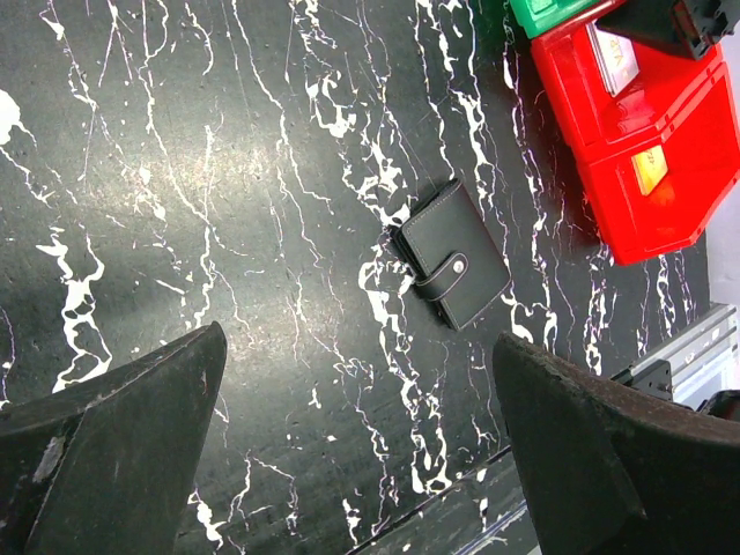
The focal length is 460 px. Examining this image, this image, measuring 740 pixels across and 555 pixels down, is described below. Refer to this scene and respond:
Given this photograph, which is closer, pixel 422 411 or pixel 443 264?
pixel 443 264

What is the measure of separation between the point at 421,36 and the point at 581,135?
17.1 centimetres

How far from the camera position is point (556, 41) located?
0.371 m

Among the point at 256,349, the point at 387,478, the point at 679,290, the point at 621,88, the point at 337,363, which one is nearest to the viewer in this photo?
the point at 256,349

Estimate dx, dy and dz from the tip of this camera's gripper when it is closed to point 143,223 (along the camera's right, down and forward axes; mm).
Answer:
(-124, -52, 112)

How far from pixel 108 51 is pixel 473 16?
283 mm

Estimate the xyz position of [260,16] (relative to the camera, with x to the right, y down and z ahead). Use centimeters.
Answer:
(-6.5, -16.9, 28.7)

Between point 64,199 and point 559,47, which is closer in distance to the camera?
point 64,199

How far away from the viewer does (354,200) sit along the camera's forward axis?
13.02 inches

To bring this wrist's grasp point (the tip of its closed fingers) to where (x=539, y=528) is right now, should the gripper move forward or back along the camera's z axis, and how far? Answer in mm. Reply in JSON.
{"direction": "back", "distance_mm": 39}

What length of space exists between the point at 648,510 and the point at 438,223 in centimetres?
30.0

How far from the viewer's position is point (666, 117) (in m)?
0.393

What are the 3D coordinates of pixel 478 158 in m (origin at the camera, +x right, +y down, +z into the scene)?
(0.100, -0.105, 0.389)

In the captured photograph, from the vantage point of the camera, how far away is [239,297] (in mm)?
293

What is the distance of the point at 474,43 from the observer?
37.9 cm

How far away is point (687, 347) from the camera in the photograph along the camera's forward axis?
608 mm

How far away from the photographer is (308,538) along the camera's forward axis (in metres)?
0.331

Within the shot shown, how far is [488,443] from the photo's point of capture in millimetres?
422

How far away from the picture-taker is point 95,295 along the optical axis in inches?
9.89

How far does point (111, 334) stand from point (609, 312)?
19.31 inches

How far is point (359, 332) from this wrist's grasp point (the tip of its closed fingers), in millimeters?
192

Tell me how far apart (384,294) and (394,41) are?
19.1 centimetres

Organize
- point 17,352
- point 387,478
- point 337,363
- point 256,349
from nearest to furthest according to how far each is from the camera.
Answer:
1. point 17,352
2. point 256,349
3. point 337,363
4. point 387,478

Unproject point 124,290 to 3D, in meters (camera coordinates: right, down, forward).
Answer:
(-0.136, 0.006, 0.259)

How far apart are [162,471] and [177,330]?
18.2 cm

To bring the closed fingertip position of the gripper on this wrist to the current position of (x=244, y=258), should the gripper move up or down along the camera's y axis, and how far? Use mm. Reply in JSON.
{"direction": "up", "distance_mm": 33}

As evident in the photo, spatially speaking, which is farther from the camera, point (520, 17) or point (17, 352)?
point (520, 17)
